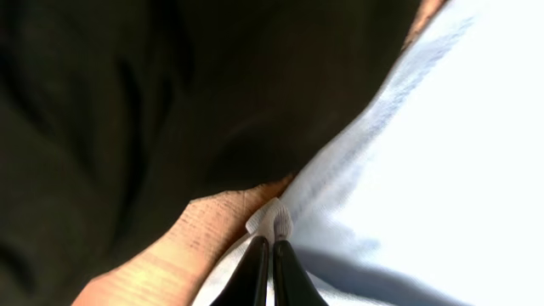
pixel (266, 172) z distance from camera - 105 millimetres.
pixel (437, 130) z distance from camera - 97 millimetres.
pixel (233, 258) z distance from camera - 121 millimetres.
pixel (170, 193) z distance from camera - 102 millimetres.
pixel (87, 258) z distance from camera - 113 millimetres.
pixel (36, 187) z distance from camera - 92 millimetres.
